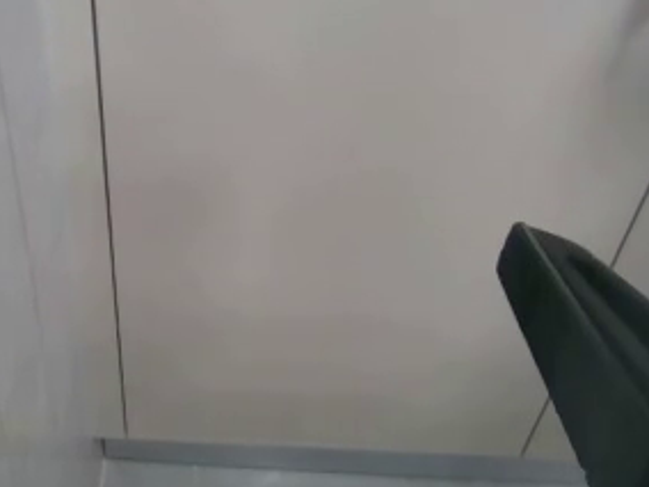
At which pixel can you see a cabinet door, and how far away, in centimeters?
(362, 165), 56.3 centimeters

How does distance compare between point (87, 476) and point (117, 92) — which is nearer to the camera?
point (117, 92)

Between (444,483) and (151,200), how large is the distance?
520 millimetres

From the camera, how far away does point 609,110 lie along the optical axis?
0.562 metres

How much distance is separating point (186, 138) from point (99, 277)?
6.10 inches

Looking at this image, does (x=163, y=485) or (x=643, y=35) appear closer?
(x=643, y=35)

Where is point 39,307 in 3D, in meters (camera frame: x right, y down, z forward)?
(-0.192, 0.042, 0.478)

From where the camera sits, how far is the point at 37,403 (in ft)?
1.564

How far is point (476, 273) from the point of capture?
2.101 ft

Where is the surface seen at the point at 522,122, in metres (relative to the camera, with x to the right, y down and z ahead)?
(0.132, -0.083, 0.559)

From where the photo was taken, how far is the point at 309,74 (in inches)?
20.27

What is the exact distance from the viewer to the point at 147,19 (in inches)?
18.85

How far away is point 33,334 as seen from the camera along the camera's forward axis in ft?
1.505

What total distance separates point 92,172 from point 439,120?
0.829ft

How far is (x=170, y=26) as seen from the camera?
48.3 cm

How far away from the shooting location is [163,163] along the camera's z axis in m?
0.544

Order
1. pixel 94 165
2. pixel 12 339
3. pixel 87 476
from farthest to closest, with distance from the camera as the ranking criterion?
pixel 87 476 → pixel 94 165 → pixel 12 339

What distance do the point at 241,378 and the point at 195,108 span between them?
0.921 ft
